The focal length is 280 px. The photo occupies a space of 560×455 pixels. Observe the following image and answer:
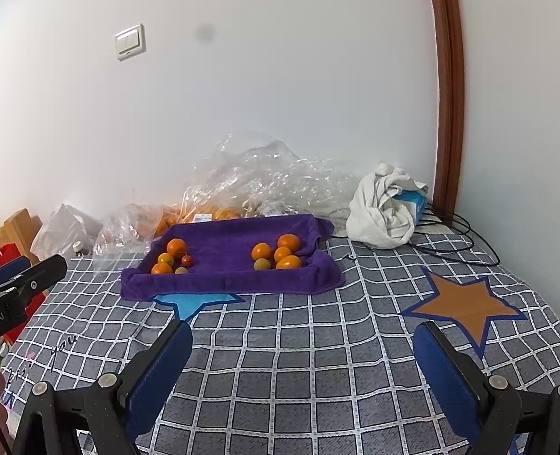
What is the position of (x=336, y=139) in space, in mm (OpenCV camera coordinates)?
(139, -224, 666)

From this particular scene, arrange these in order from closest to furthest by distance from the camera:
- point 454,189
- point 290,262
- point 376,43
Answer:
1. point 290,262
2. point 376,43
3. point 454,189

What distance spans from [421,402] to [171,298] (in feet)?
1.31

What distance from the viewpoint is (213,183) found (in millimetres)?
700

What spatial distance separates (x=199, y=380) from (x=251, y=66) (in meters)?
0.65

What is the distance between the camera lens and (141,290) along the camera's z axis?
43.3 centimetres

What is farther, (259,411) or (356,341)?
(356,341)

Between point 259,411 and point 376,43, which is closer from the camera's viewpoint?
point 259,411

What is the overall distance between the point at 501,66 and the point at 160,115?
0.81 meters

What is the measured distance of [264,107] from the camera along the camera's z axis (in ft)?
2.08

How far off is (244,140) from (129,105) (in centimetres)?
35.0

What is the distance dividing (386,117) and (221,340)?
62.6 cm

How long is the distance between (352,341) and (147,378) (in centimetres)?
29.2

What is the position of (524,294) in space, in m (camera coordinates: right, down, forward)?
(0.392, 0.102, 0.303)

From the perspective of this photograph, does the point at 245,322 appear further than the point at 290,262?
No

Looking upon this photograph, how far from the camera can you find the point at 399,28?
0.51 meters

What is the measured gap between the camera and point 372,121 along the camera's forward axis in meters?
0.64

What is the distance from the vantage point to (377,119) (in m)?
0.63

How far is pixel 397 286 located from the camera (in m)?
0.39

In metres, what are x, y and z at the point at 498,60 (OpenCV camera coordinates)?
(0.438, -0.363, 0.355)

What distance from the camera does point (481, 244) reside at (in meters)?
0.50

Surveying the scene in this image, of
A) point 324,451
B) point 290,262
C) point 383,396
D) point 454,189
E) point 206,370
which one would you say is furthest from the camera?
point 454,189

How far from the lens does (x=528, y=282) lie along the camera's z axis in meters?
0.36
